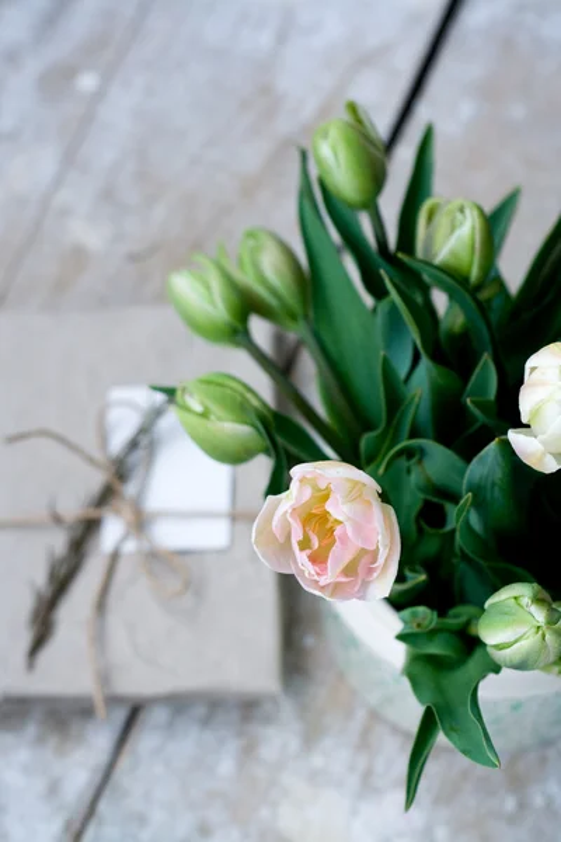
What's the camera depth reading for the flower bud at column 351, row 157?
59.3 cm
Say the depth of the pale pink flower at column 331, row 532.
51.3 cm
How long does the flower bud at column 351, row 157 measure from end to end?
4.5 cm
